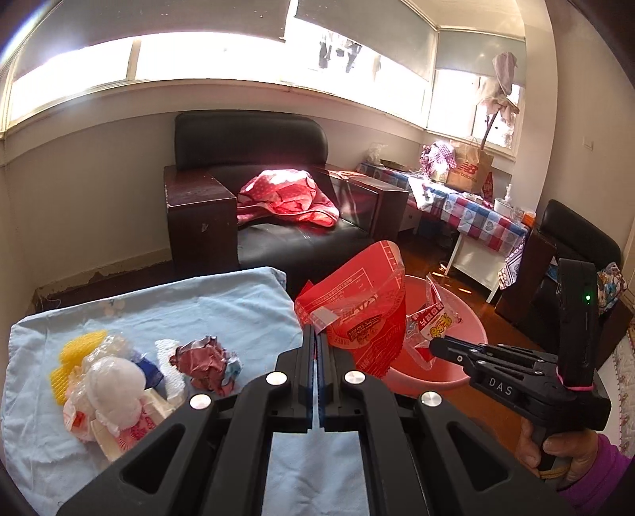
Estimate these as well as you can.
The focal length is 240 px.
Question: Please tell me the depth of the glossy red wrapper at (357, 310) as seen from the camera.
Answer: Its depth is about 128 mm.

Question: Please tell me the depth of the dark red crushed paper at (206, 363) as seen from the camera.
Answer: Its depth is about 216 mm.

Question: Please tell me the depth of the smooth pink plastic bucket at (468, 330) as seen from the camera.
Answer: Its depth is about 330 mm.

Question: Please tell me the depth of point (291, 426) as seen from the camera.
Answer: Its depth is about 65 mm.

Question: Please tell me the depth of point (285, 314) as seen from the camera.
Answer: Its depth is about 332 mm.

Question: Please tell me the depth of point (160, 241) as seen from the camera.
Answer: Its depth is about 1145 mm.

